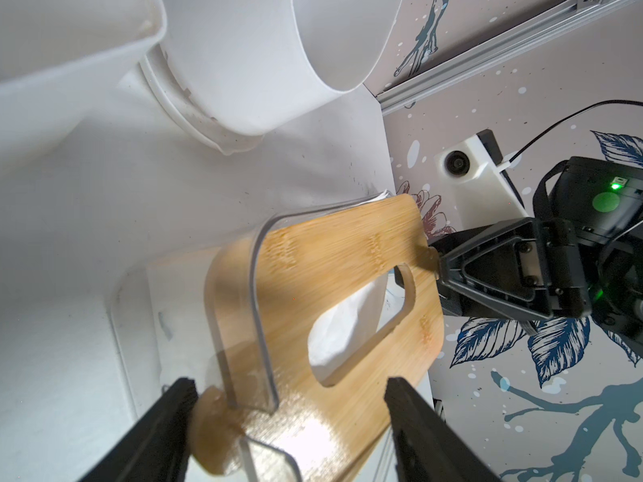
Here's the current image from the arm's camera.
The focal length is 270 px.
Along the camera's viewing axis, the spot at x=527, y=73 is 613 millimeters out.
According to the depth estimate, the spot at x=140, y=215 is 148 millimeters from the camera.
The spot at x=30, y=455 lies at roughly 98 millimeters from the camera.
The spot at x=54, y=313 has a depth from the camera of 110 millimeters.
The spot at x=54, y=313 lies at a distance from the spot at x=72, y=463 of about 62 millimeters.
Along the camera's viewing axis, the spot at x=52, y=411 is 105 millimeters out.
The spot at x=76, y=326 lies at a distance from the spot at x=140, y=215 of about 61 millimeters.
